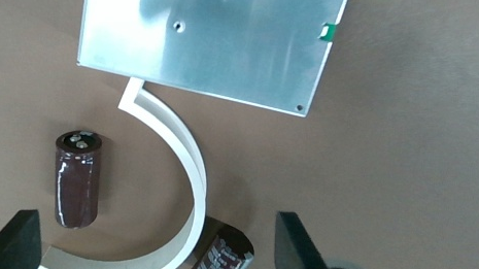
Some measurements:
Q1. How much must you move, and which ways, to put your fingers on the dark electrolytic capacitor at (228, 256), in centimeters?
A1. right: 4.1 cm / down: 6.4 cm / forward: 9.9 cm

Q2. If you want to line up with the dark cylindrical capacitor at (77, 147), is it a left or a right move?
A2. left

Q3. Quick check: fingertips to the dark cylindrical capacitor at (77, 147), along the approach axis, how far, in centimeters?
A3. approx. 9.8 cm

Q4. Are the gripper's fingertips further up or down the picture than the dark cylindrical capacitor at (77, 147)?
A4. down

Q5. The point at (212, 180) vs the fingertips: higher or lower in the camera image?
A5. higher

